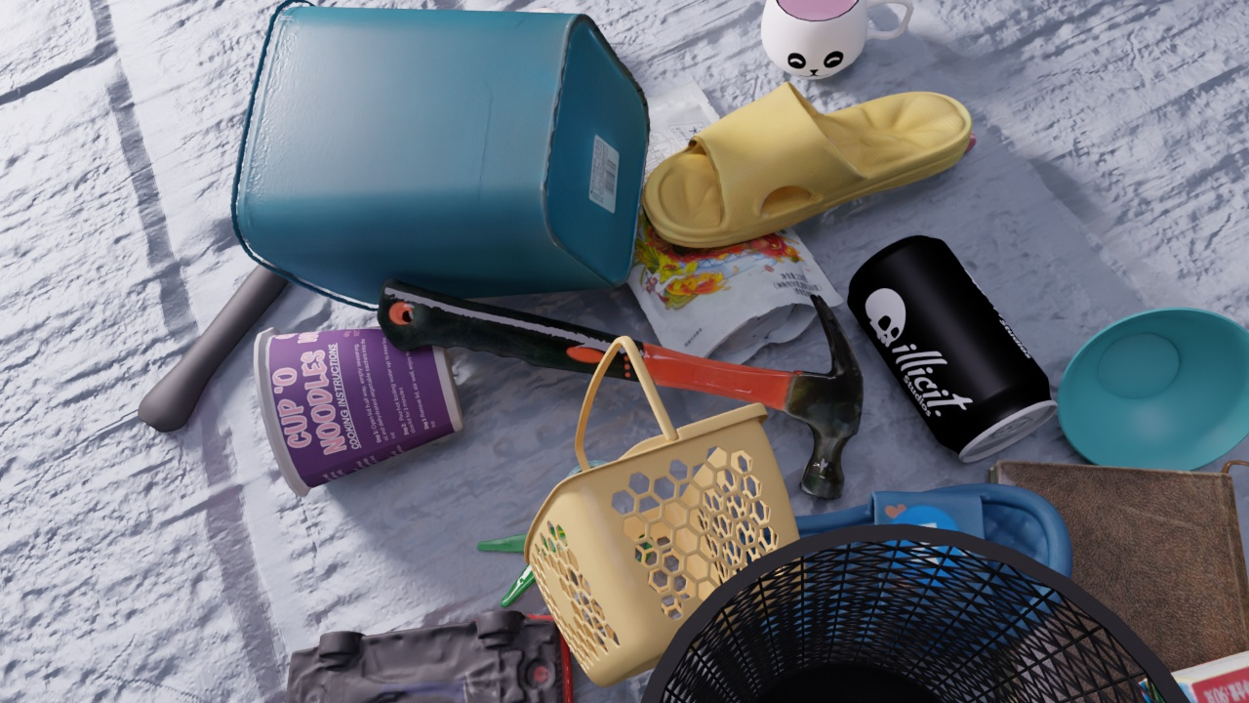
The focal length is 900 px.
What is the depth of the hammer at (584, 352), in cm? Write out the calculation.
Edges: (391, 281), (847, 444)
Actual span across the view ≈ 32.8 cm
Span in the image = √((847 - 391)² + (444 - 281)²) = 484 px
Distance = focal length · actual span / span in the image = 900 · 32.8 / 484 = 61.0 cm
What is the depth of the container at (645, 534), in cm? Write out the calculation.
Edges: (749, 405), (607, 686)
Actual span across the view ≈ 18.6 cm
Span in the image = √((749 - 607)² + (686 - 405)²) = 315 px
Distance = focal length · actual span / span in the image = 900 · 18.6 / 315 = 53.1 cm
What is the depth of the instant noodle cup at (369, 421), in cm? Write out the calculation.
Edges: (261, 412), (461, 412)
Actual span across the view ≈ 14.6 cm
Span in the image = 461 - 261 = 200 px
Distance = focal length · actual span / span in the image = 900 · 14.6 / 200 = 65.7 cm
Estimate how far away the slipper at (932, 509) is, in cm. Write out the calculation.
Edges: (797, 517), (1045, 612)
Actual span across the view ≈ 16.4 cm
Span in the image = √((1045 - 797)² + (612 - 517)²) = 266 px
Distance = focal length · actual span / span in the image = 900 · 16.4 / 266 = 55.5 cm
